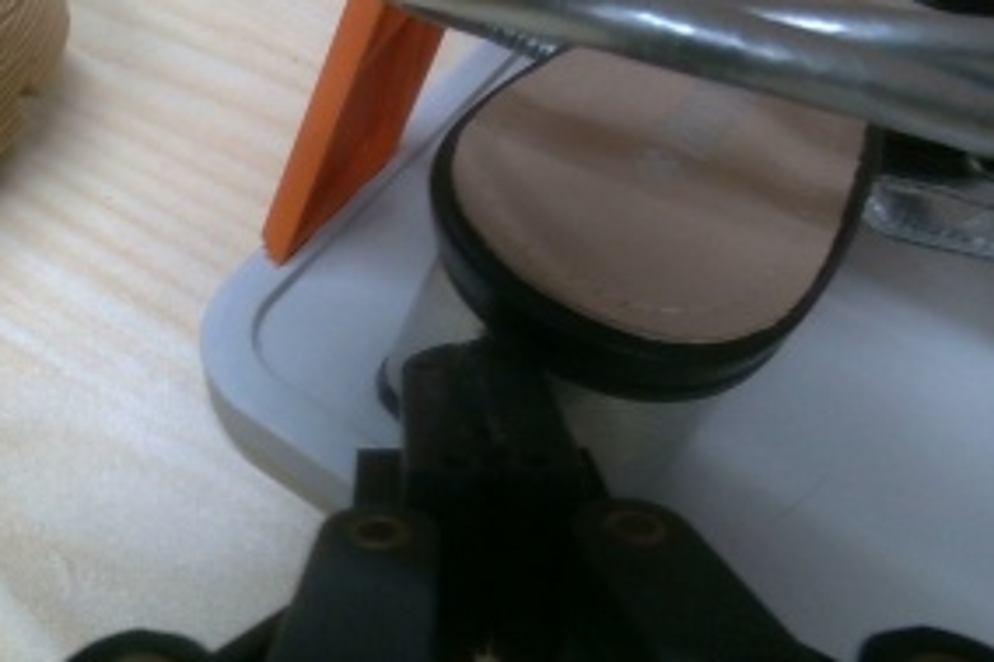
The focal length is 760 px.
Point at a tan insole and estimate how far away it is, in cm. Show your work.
Position in the image: (656, 187)
Endpoints: (455, 150), (830, 250)
Size in the image = sqrt((830 - 455)^2 + (250 - 150)^2) = 388 px
True size ≈ 4.3 cm
Depth = focal length * true size / size in the image = 760 * 4.3 / 388 = 8.4 cm
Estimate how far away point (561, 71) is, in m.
0.093
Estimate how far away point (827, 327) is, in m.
0.148
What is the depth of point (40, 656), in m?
0.117
